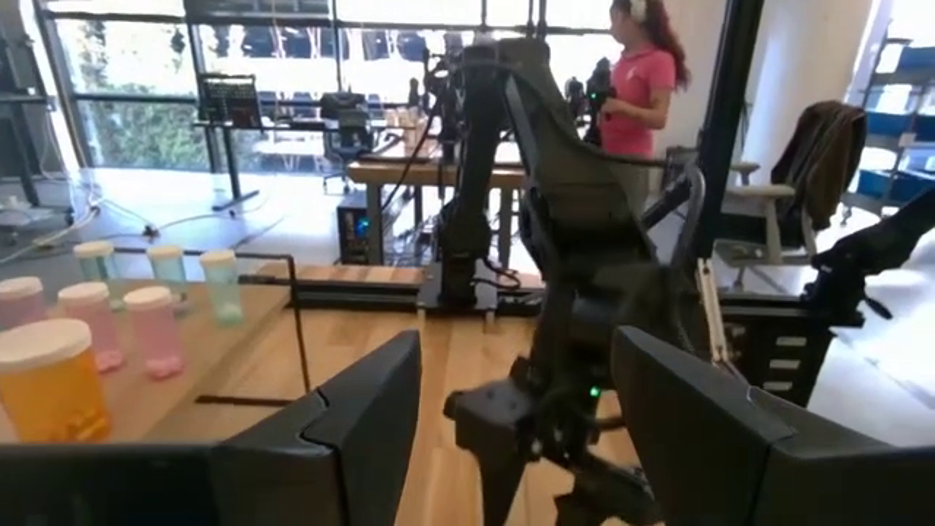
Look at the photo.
What is the camera-frame offset (left/right, up/down, forward/back) of the white cap at (47, 342) relative to the pink medicine bottle at (151, 306)? Give it in cm. Use signs: + is right and down and forward. Return JSON.
=> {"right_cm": -1.2, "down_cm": 1.4, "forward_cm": -6.3}
Which side of the image should the small orange bottle at (50, 380) move toward to become horizontally centred? Return JSON.
=> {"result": "right"}
